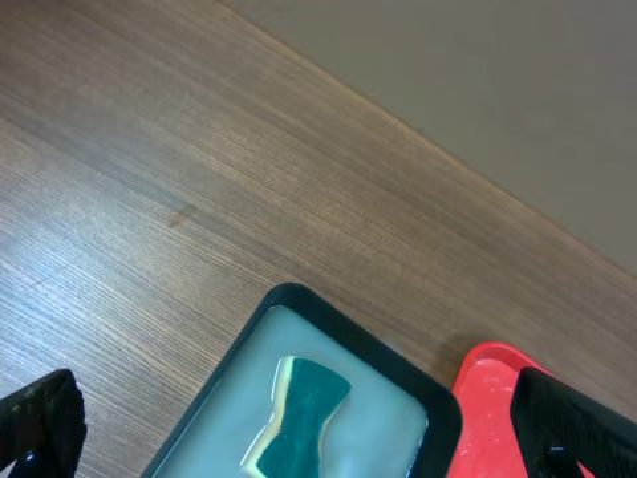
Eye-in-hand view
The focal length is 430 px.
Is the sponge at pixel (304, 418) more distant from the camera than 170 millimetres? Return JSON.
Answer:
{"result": true}
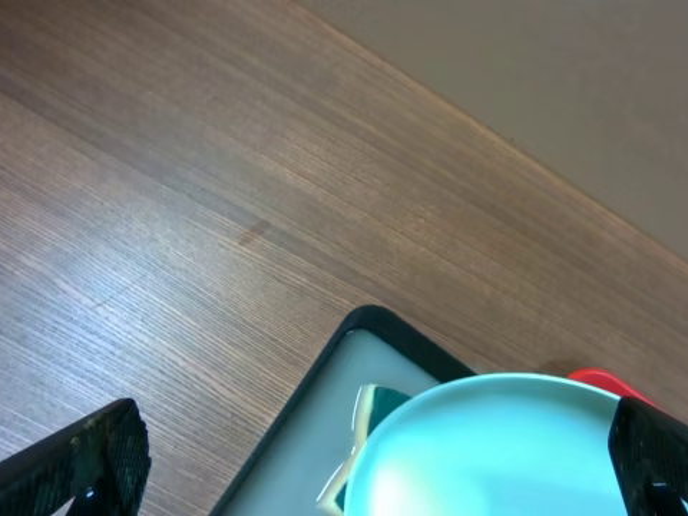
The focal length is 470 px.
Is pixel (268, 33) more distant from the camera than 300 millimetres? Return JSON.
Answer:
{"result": true}
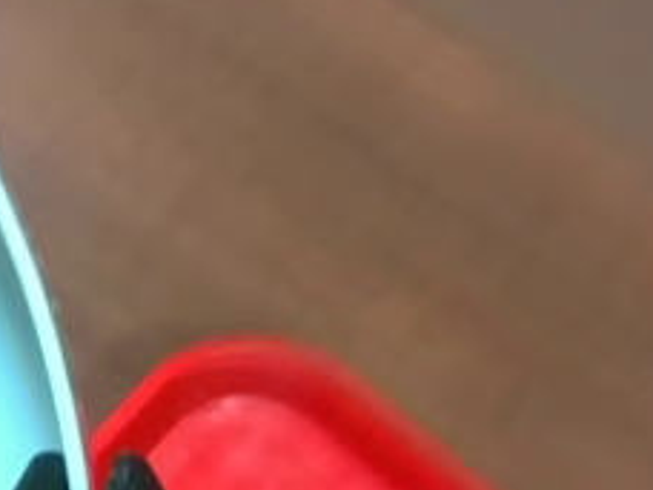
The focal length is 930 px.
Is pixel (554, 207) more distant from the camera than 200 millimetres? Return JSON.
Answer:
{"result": true}
